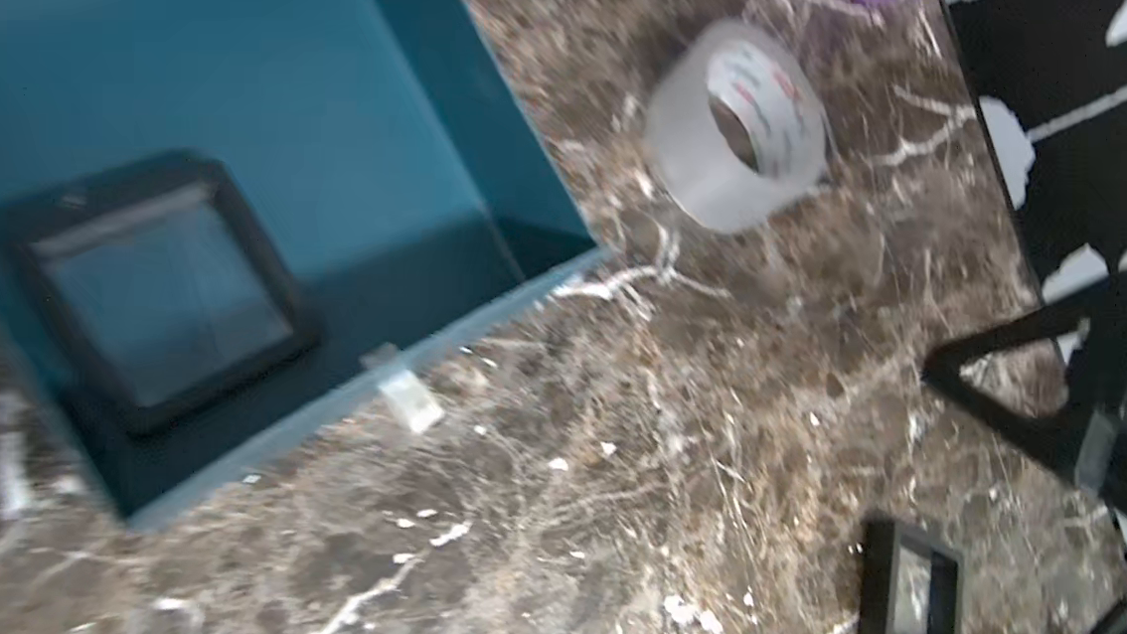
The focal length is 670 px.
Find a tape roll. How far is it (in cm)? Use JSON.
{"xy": [738, 71], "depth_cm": 39.8}
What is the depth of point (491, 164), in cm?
30.0
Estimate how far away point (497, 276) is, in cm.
31.5
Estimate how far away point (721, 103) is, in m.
0.42
